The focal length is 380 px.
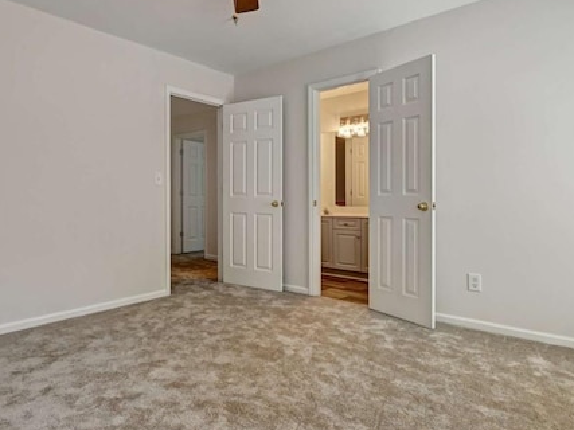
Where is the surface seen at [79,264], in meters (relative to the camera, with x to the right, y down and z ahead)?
(-1.71, 0.40, 3.00)

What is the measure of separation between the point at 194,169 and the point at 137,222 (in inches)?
145

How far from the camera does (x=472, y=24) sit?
293 centimetres

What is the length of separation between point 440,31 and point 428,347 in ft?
7.71

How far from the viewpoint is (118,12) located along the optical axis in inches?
108

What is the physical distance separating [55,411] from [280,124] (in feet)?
10.1

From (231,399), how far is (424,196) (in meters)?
1.96

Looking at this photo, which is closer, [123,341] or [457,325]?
[123,341]

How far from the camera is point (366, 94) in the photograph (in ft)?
17.5

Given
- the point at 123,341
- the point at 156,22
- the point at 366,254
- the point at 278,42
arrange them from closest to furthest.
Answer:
the point at 123,341
the point at 156,22
the point at 278,42
the point at 366,254

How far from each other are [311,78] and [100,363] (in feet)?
10.1

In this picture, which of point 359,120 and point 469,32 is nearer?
point 469,32

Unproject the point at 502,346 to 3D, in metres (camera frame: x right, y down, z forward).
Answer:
(1.37, 0.84, 2.69)

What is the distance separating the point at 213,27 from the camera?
3.08m

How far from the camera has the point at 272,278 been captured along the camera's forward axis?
13.2 feet

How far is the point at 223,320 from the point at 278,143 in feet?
6.18

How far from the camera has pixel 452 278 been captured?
3.11m

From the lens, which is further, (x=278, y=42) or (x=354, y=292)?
(x=354, y=292)

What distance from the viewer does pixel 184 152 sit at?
22.3ft

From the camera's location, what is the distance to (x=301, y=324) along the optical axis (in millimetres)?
2954

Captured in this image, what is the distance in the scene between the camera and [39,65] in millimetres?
2690

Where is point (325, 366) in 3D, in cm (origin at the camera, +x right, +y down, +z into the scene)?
(21, 85, 224)

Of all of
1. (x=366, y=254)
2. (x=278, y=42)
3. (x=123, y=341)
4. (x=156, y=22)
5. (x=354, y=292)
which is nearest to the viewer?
(x=123, y=341)
